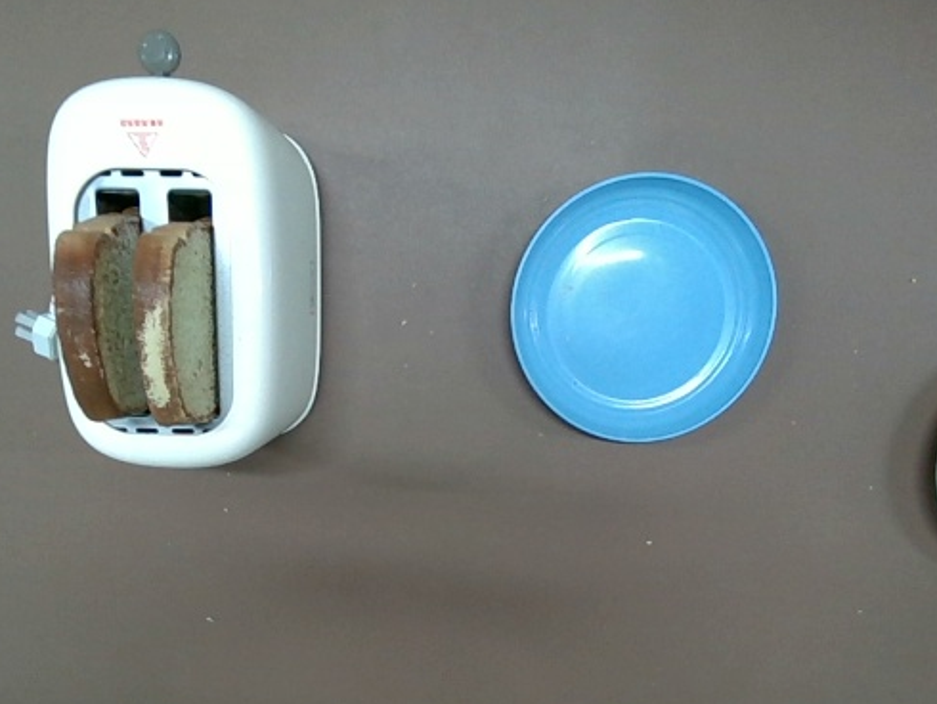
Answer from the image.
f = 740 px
width of the blue plate?
1) 7.8in 2) 5.4in
1
Along the viewing direction, how far away is the blue plate?
1) 34.6in 2) 22.2in 3) 14.2in
2
How far away from the viewer does the bread slice at (174, 261) sit?
1) 54.6in 2) 35.1in 3) 14.4in 4) 22.5in
3
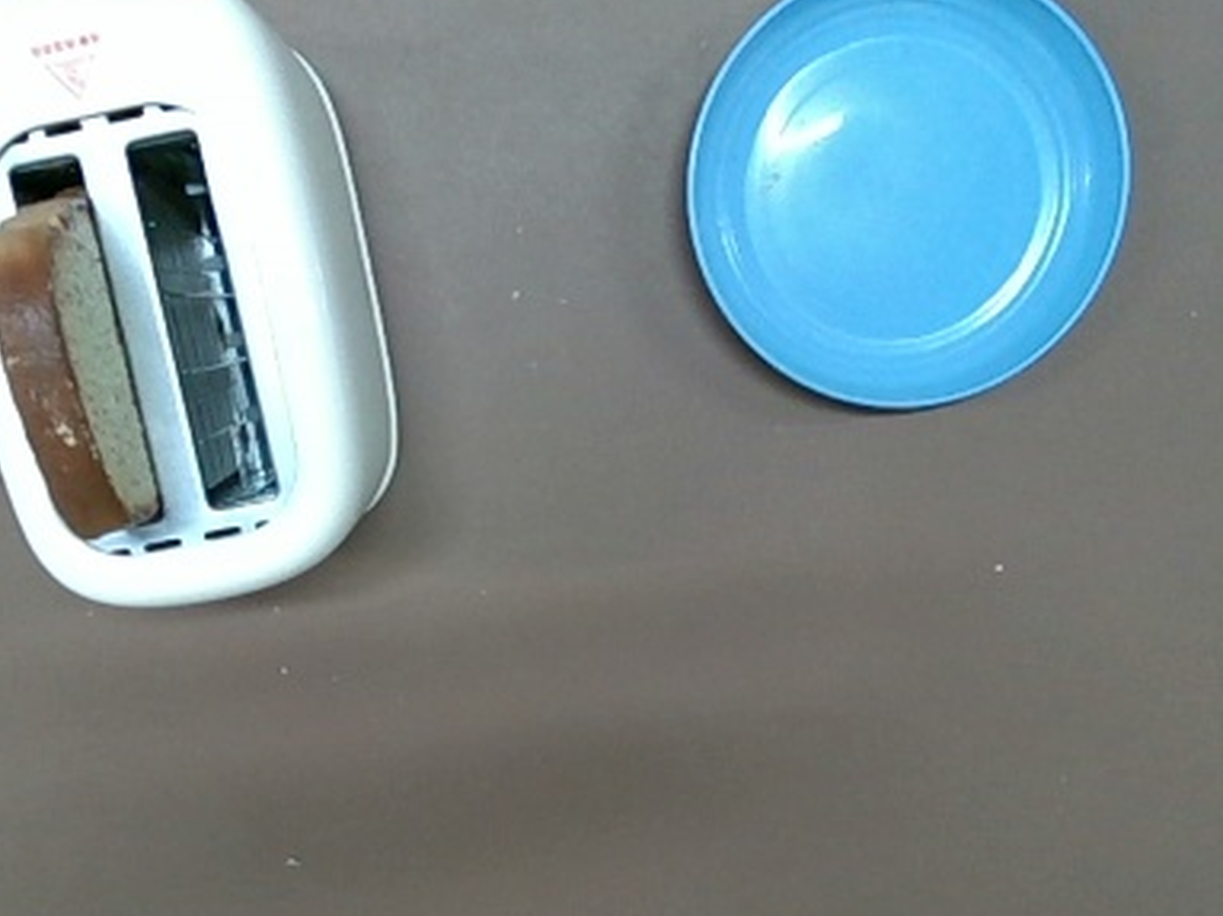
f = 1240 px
Along the viewing direction, how far away is the blue plate?
1) 10.5in 2) 22.3in
2
How far away from the viewer does the toaster sit?
1) 16.3in 2) 11.4in
1
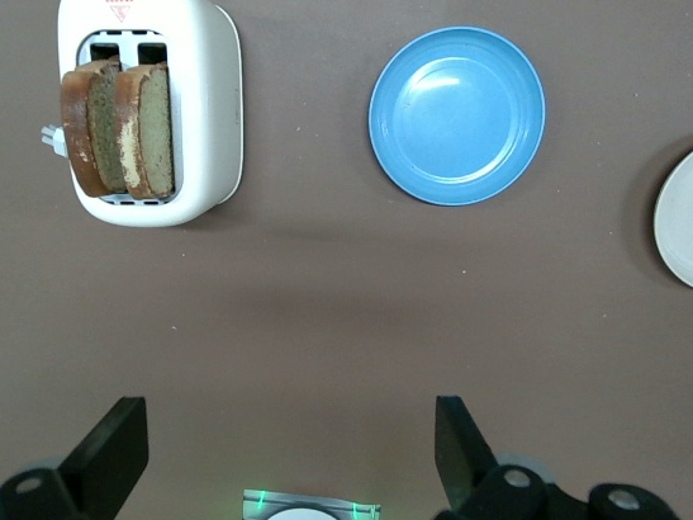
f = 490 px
Along the viewing direction, how far away is the blue plate?
1) 5.8in 2) 22.2in 3) 11.3in
2
How far away from the viewer does the bread slice at (143, 94) sit?
1) 22.3in 2) 9.6in 3) 34.0in 4) 14.6in
4
